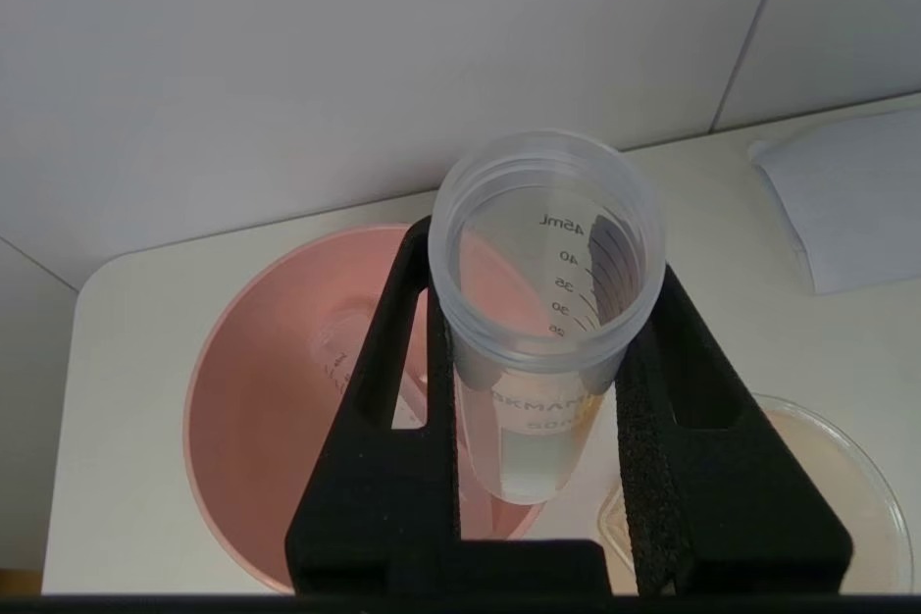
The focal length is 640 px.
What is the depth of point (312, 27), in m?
0.260
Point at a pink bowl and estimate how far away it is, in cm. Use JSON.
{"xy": [261, 406], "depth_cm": 28.0}
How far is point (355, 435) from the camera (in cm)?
7.8
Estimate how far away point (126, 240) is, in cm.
35.2
